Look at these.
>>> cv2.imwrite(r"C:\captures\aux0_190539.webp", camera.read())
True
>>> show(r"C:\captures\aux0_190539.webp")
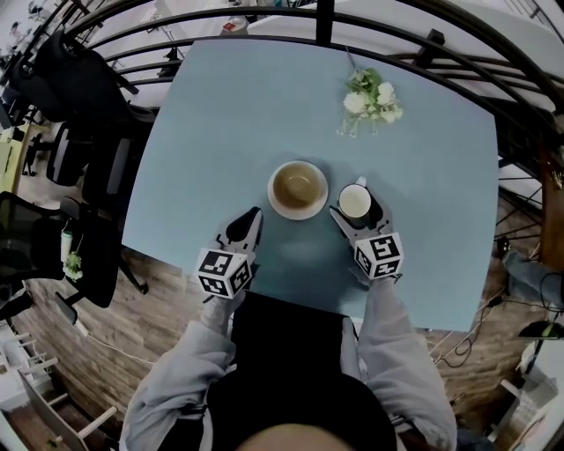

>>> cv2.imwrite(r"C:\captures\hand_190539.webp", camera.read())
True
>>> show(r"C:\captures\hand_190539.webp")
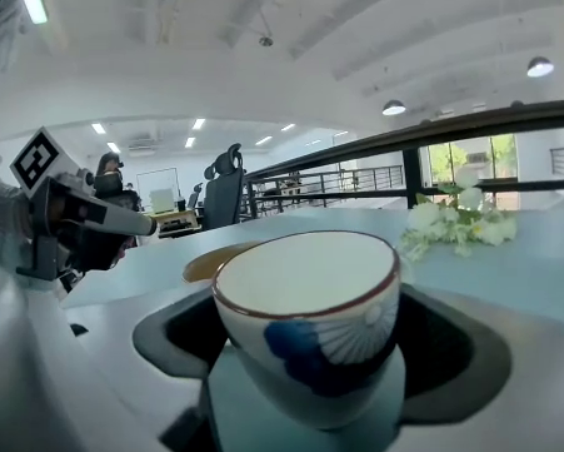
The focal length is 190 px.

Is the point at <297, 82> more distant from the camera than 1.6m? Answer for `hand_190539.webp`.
Yes.

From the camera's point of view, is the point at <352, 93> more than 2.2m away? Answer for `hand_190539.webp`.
Yes.

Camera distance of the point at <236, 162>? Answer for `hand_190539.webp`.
Somewhere near 1.08m.

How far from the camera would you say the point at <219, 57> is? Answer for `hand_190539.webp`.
Roughly 2.49m from the viewpoint.

